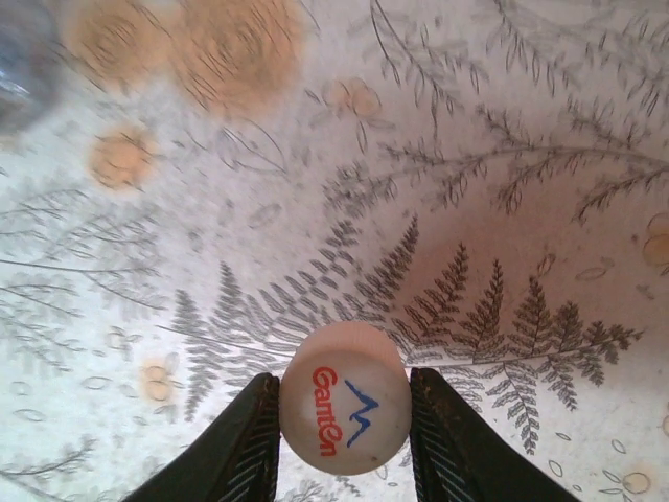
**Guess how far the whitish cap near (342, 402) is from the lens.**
89 millimetres.

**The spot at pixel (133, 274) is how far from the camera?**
145 millimetres.

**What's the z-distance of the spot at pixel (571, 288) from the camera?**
132 millimetres.

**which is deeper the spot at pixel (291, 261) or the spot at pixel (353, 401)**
The spot at pixel (291, 261).

